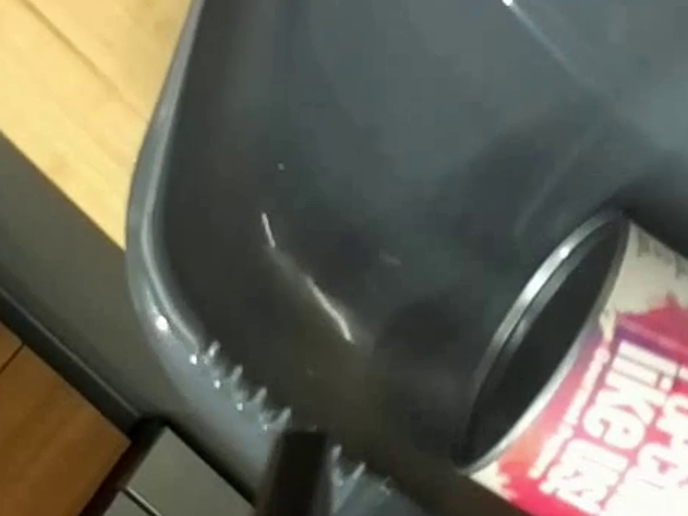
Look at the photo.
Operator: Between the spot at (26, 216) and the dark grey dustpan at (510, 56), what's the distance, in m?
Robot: 2.090 m
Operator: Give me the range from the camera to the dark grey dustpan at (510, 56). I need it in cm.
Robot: 28.0 cm
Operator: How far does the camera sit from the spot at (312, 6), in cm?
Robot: 29.0 cm
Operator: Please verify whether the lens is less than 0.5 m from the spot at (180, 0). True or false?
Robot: True
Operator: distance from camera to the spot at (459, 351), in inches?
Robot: 13.8 in
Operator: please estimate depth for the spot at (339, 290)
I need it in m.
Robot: 0.354 m
